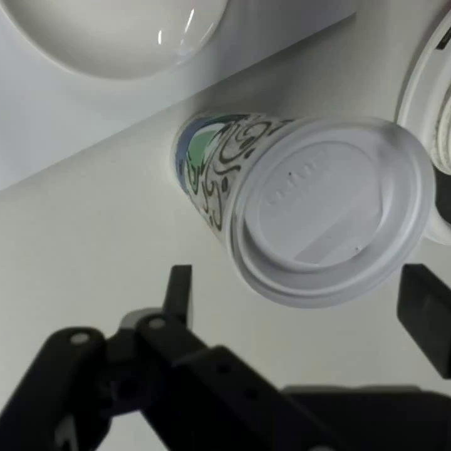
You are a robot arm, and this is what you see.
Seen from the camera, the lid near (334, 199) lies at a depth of 202 mm.
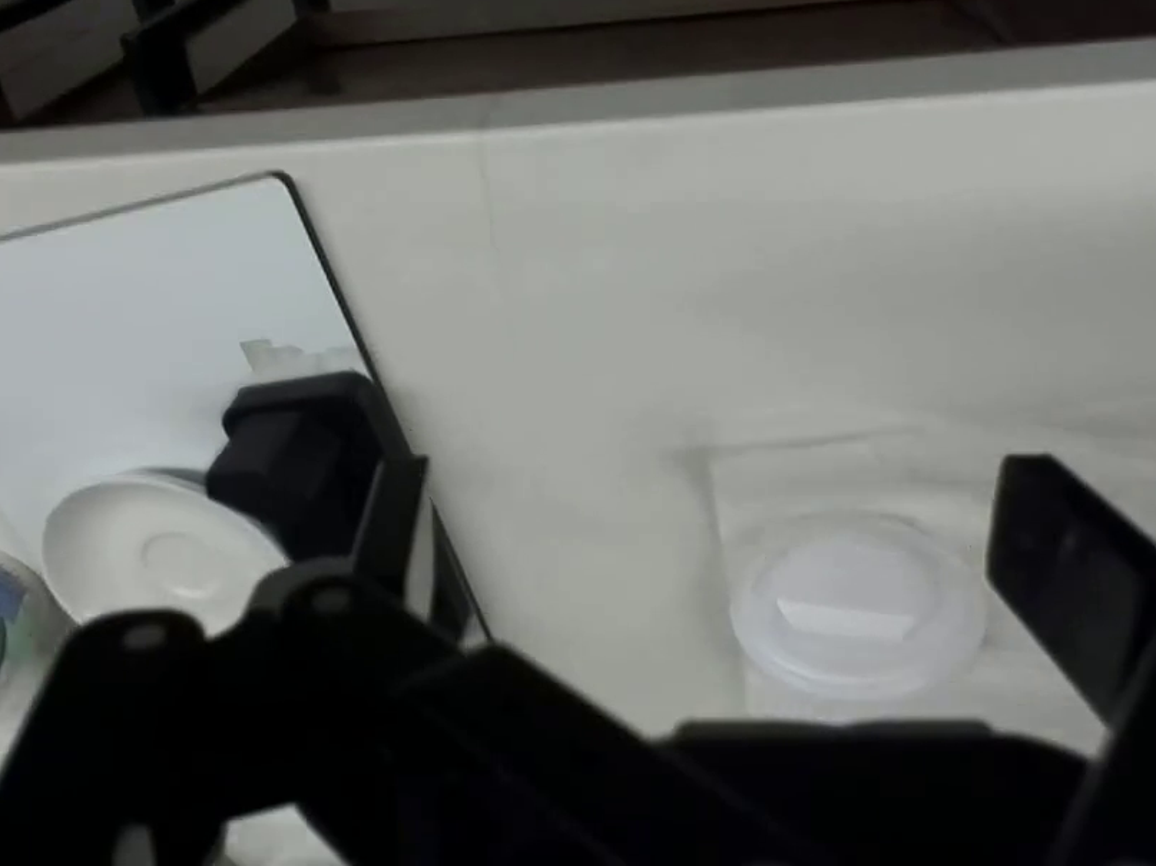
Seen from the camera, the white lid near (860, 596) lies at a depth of 415 mm.
